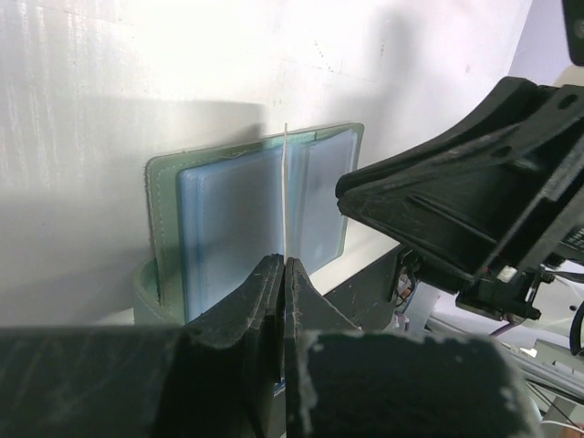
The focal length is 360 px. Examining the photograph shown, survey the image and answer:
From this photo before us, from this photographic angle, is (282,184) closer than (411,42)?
Yes

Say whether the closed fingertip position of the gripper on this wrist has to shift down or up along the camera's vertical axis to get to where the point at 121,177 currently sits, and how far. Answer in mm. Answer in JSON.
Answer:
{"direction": "up", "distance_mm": 32}

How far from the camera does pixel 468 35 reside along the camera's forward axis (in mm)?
374

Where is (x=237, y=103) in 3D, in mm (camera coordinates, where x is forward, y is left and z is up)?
(154, 25, 51)

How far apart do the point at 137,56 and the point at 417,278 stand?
1.530 feet

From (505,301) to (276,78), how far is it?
394 millimetres

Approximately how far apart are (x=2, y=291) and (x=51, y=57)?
69mm

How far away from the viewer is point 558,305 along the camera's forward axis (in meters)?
0.398

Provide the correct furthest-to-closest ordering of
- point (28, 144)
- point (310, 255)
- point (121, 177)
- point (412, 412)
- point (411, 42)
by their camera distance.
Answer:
point (411, 42) → point (310, 255) → point (121, 177) → point (28, 144) → point (412, 412)

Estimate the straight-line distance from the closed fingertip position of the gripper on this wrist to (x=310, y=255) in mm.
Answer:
90

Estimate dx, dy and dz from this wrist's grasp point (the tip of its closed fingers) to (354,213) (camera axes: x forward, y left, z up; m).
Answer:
(0.043, -0.036, 0.021)

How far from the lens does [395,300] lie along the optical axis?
491mm

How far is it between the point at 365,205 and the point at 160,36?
12.2 cm

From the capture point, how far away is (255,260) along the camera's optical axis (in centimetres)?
19.3

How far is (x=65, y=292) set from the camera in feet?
0.395

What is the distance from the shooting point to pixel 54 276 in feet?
0.380

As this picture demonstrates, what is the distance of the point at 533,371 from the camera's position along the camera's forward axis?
69.4cm

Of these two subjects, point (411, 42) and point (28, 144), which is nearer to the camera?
point (28, 144)

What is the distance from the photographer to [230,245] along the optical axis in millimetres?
172

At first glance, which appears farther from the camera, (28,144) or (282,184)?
(282,184)

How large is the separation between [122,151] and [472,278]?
172mm

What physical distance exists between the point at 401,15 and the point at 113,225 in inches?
9.13

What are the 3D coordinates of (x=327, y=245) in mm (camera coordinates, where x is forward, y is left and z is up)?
(254, -22, -16)

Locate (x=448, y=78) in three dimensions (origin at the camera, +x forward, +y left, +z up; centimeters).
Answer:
(36.9, -15.9, 15.0)

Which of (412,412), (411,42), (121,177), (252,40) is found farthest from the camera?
(411,42)

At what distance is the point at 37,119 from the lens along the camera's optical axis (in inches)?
3.86

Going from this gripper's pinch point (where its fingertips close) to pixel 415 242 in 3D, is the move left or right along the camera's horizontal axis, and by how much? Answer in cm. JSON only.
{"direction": "right", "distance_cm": 6.9}
